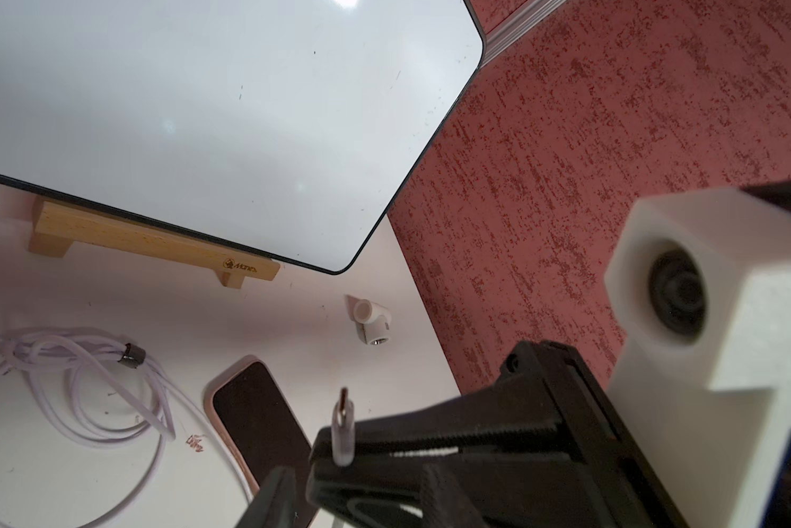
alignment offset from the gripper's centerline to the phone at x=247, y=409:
104 mm left / 163 mm down
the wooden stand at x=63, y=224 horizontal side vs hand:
left
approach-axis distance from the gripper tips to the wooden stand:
160 mm
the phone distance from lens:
332 mm
